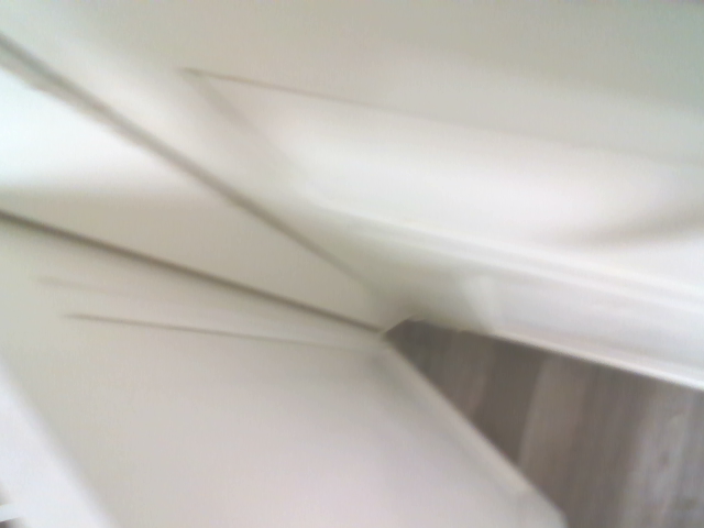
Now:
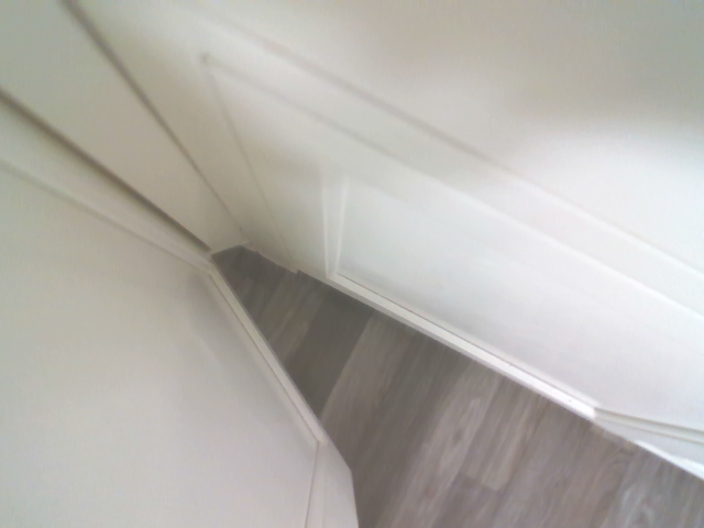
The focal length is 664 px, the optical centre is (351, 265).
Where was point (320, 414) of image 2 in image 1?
[519, 461]
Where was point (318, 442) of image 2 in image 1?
[522, 490]
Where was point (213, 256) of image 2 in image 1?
[385, 334]
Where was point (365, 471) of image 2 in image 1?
[577, 509]
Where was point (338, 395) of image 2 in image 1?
[531, 439]
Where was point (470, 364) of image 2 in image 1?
[658, 385]
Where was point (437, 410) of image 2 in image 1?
[636, 437]
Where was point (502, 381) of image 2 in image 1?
[695, 395]
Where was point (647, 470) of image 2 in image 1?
out of view
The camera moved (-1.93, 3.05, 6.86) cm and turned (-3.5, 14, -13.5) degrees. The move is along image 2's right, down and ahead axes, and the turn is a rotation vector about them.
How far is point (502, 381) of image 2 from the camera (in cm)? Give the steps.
Same point in image 1: (695, 395)
Lens distortion: small
With the camera's turn undone = (695, 395) rotated by (3.5, -14, 13.5) degrees = (477, 396)
Parallax in x = 477 - 502 = -25 px
Pixels from centre = 477 - 351 = 126 px
Depth = (focal length · move right - pixels from centre · move ahead) / parallax = (664 · (-1.93) - 126 · 6.86) / (-25) = (-1281.52 - 864.36) / (-25) = -2145.88 / (-25) = 85.8 cm
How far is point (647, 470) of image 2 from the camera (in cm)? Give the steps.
Same point in image 1: out of view, so can't triangulate
Depth ≈ 84.5 cm
